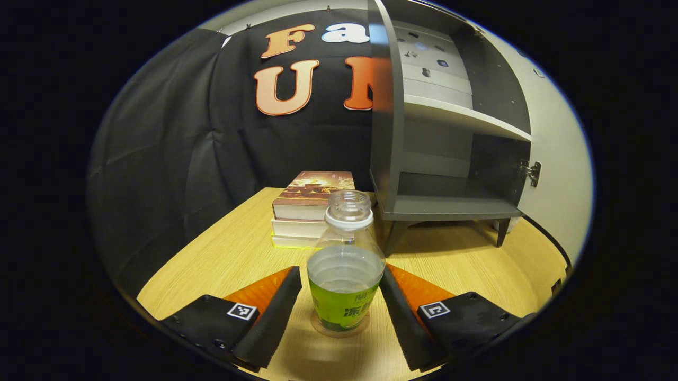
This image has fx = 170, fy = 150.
[INFO] depth at the spot at <314, 80> (centimetres): 55.5
[INFO] distance to the spot at <322, 87> minus distance to the spot at <460, 263> (centimetres): 29.9
[INFO] depth to the spot at <397, 161> (centimetres): 22.0
[INFO] deeper of the spot at <362, 96> and the spot at <257, 153>: spot at <257, 153>
